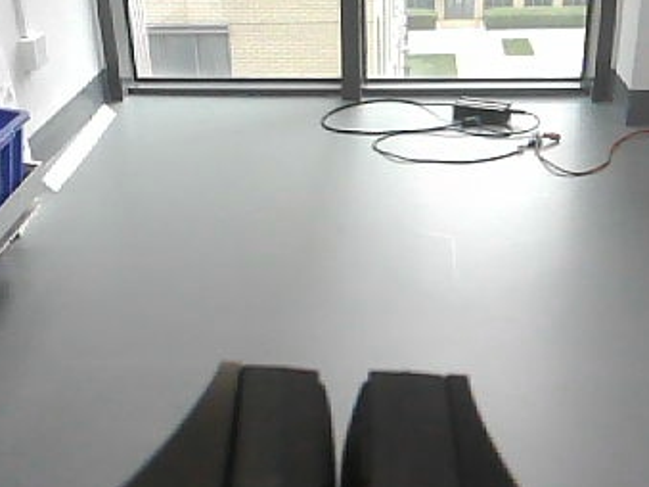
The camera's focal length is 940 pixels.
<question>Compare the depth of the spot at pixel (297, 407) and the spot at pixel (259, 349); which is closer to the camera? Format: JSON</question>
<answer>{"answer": "spot at pixel (297, 407)"}</answer>
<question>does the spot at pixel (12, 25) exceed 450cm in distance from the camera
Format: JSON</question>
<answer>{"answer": false}</answer>
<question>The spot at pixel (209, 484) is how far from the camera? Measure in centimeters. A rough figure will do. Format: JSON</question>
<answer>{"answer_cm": 10}</answer>
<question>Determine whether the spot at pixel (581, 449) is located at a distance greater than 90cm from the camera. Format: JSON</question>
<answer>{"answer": true}</answer>
